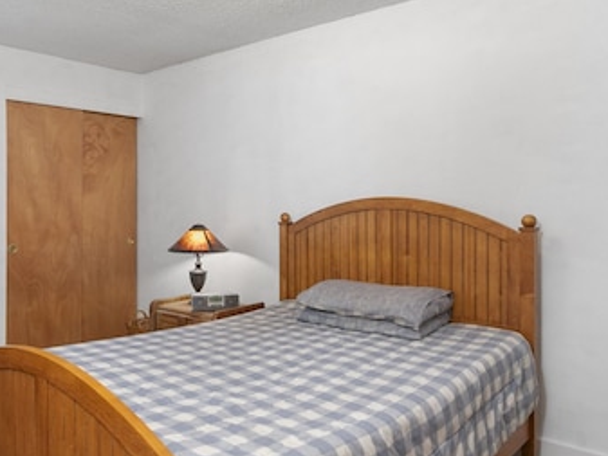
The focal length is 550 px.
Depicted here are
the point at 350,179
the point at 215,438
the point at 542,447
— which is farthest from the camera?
the point at 350,179

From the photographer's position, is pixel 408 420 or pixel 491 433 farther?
pixel 491 433

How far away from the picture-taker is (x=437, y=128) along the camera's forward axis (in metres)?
2.97

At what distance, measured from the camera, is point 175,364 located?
6.55 feet

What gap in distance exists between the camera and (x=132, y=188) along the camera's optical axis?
445 cm

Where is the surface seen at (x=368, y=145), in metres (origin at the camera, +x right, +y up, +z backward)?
(0.35, 0.48, -3.21)

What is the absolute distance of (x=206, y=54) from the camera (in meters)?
3.94

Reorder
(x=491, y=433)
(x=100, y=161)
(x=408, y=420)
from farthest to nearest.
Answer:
(x=100, y=161)
(x=491, y=433)
(x=408, y=420)

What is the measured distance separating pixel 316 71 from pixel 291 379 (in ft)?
6.90

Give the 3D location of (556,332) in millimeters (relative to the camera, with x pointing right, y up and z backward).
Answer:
(1124, -470, -2713)

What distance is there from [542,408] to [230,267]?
2.04m

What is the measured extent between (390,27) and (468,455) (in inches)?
86.0

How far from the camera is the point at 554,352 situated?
8.93 feet

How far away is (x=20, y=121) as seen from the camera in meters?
3.62

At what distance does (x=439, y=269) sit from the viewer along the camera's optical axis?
2923 millimetres

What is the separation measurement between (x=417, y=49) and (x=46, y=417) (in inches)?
99.1

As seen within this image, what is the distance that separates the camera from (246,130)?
148 inches

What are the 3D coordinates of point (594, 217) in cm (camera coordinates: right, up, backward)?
(124, 5, -260)

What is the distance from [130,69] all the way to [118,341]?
2.70 m

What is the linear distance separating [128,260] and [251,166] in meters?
1.47

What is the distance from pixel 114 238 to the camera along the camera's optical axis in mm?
4319

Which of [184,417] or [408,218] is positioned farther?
[408,218]

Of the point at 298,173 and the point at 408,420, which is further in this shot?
the point at 298,173
